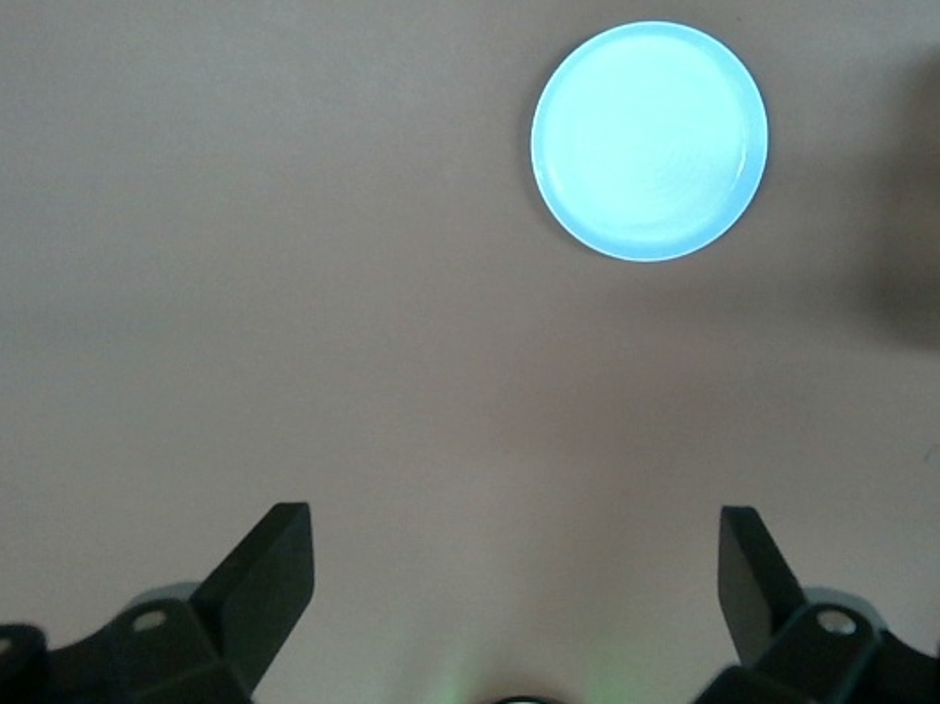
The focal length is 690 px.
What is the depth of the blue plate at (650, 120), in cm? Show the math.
Actual size ≈ 18.6 cm
Edge pixels: (649, 22), (649, 261)
Size in pixels = 261 - 22 = 239 px
Depth = focal length * actual size / size in pixels = 690 * 18.6 / 239 = 53.7 cm
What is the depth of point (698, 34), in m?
0.525
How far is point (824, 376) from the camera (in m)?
0.611
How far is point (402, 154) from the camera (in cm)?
56.6
